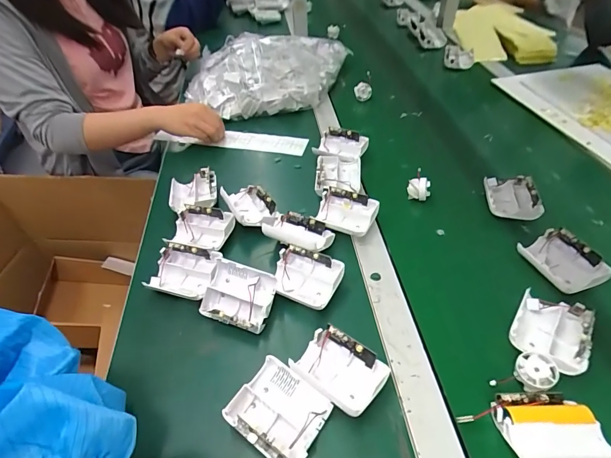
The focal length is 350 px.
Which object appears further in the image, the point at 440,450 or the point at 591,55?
the point at 591,55

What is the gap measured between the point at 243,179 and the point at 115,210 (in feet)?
1.352

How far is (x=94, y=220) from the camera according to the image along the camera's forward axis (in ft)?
2.889

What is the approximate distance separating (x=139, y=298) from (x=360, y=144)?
1.394ft

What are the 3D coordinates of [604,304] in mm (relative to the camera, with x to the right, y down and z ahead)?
(349, 88, 414)

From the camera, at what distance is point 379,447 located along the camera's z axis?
1.042 ft

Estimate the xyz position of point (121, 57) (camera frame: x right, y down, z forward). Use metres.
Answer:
(-0.420, -0.391, 0.808)

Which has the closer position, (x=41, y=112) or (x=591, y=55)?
(x=41, y=112)

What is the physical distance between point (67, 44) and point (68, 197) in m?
0.332

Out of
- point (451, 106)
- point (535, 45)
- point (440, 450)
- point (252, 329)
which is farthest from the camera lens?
point (535, 45)

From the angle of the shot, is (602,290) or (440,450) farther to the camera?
(602,290)

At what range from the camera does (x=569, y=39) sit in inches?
49.91

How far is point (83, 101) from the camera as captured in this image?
0.691m

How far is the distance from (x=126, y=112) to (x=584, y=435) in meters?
0.778

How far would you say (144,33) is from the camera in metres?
1.017

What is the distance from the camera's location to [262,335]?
41.3cm

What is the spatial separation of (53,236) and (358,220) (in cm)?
83.4

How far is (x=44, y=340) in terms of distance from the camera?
29.9 centimetres

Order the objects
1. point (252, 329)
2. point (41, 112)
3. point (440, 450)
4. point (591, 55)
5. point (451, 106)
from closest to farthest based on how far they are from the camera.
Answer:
point (440, 450) < point (252, 329) < point (41, 112) < point (451, 106) < point (591, 55)

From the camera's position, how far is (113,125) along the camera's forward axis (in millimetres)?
671

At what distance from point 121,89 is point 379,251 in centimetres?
71.6

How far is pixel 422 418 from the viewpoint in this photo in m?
0.338

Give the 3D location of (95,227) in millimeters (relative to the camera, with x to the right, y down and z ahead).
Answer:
(-531, -5, 897)
